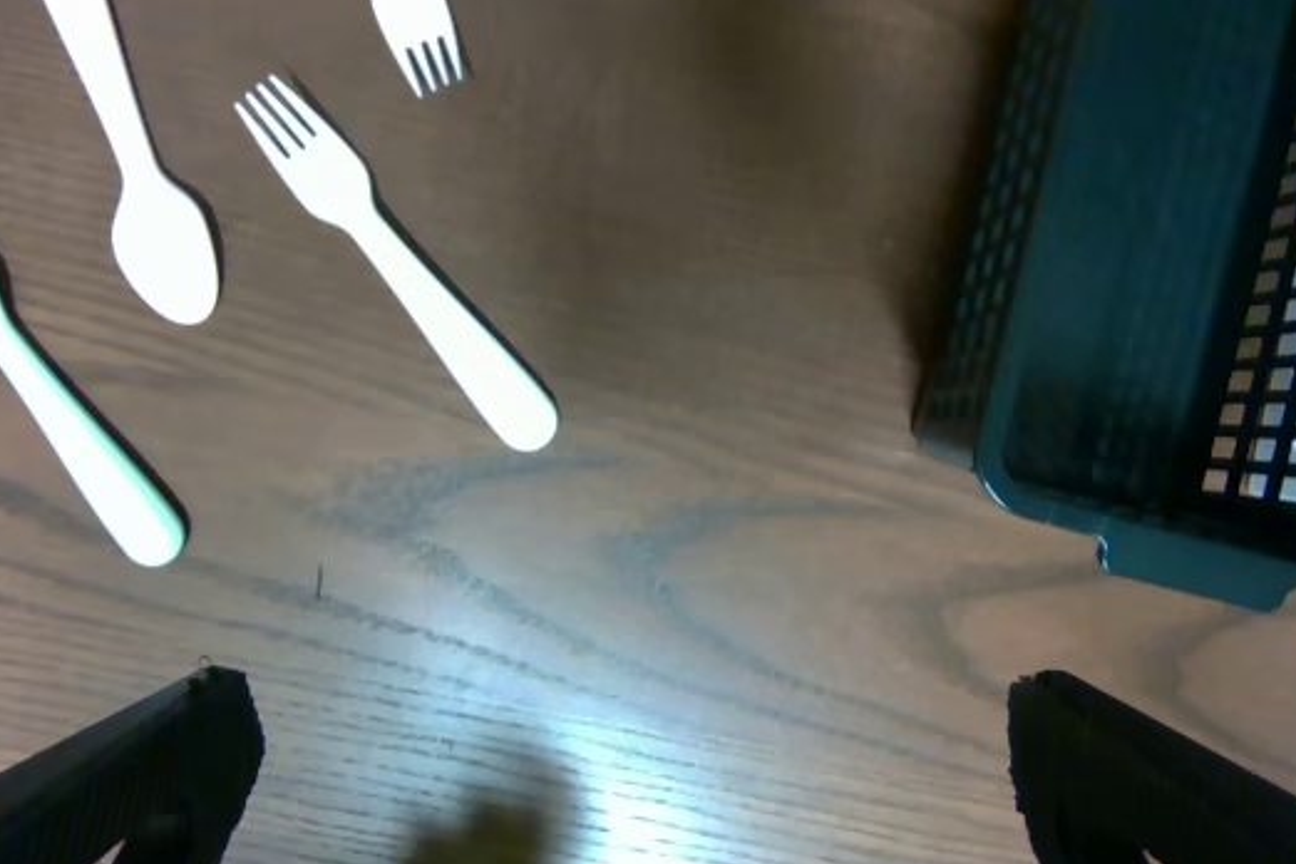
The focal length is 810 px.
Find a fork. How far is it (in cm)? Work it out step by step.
Pixel: (321, 167)
Opposite edges: (254, 89), (547, 440)
Size in pixels = √((547 - 254)² + (440 - 89)²) = 457 px
Physical size ≈ 16.7 cm
Depth = focal length × physical size / size in pixels = 810 × 16.7 / 457 = 29.6 cm
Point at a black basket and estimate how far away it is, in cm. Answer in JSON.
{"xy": [1165, 393], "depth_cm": 30.2}
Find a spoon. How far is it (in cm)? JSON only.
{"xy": [165, 254], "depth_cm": 28.9}
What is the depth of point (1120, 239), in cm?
30.1
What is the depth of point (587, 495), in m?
0.299
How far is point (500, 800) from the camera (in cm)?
29.8
